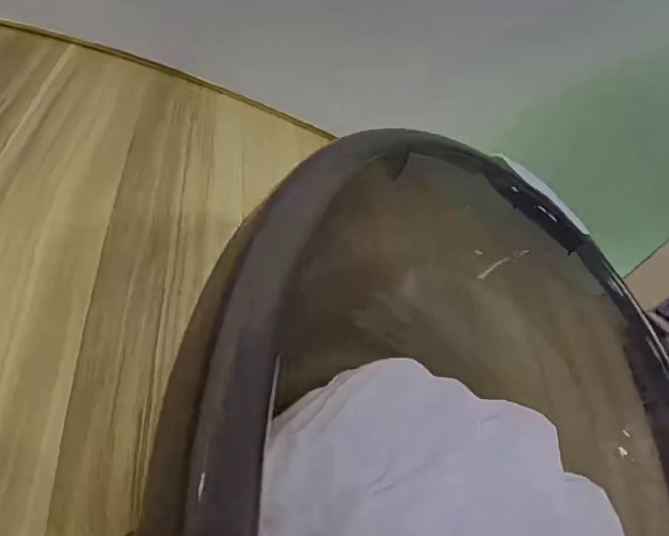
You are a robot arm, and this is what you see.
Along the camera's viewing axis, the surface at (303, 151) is 46.2 cm out.
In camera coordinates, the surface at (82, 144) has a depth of 29.8 cm.
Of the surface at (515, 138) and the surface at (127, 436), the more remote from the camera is the surface at (515, 138).
